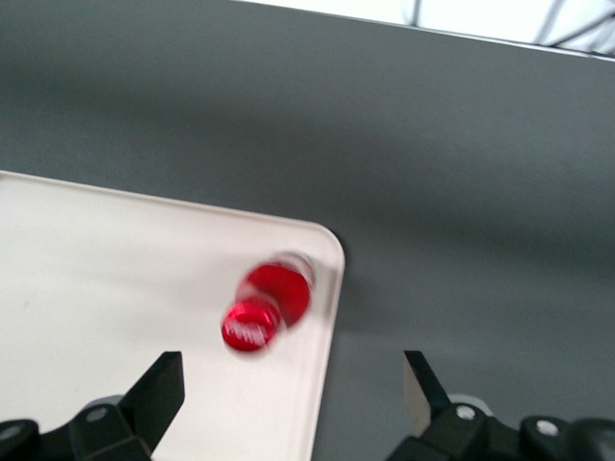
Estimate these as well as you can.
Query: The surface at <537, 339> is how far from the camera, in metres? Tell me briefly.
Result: The surface at <537, 339> is at a depth of 0.360 metres.
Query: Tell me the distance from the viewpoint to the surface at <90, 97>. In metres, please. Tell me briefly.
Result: From the lens, the surface at <90, 97> is about 0.374 metres away.
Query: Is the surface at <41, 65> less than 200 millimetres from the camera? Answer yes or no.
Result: No.
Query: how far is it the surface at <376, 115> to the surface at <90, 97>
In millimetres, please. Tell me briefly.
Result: The surface at <376, 115> and the surface at <90, 97> sit about 288 millimetres from each other.
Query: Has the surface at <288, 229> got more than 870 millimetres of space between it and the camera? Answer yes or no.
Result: No.
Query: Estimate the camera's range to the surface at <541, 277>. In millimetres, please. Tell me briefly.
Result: The surface at <541, 277> sits 359 millimetres from the camera.
